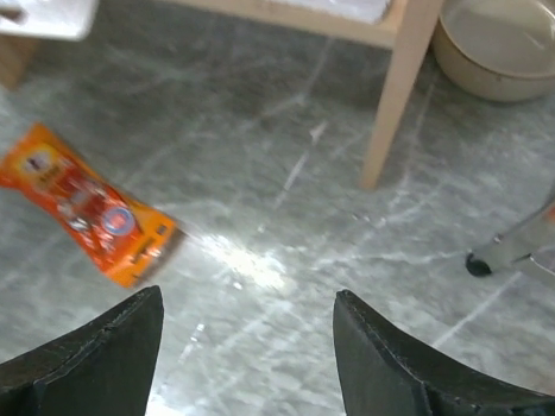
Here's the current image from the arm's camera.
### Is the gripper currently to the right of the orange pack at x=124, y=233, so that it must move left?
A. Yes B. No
A.

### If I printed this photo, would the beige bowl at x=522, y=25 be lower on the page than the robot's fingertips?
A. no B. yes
A.

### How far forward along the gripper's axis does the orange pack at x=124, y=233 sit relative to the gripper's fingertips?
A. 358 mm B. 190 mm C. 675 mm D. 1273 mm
B.

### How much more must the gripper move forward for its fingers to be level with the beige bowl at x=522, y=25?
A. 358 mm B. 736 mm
A.

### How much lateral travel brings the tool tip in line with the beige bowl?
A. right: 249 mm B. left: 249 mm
A.

